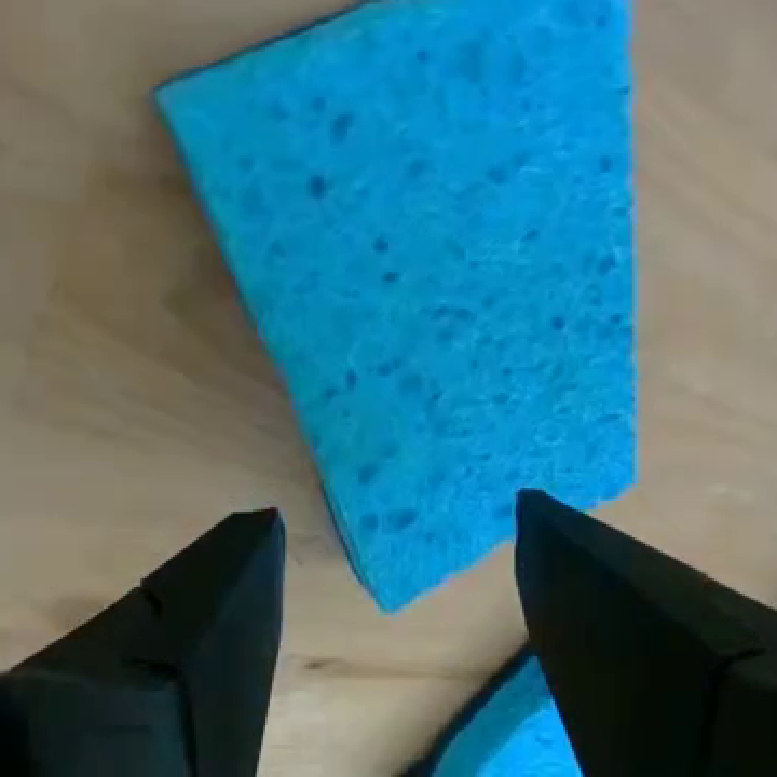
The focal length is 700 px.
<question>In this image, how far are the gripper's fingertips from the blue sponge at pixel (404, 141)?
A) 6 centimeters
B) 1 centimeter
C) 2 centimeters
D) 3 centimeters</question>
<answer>A</answer>
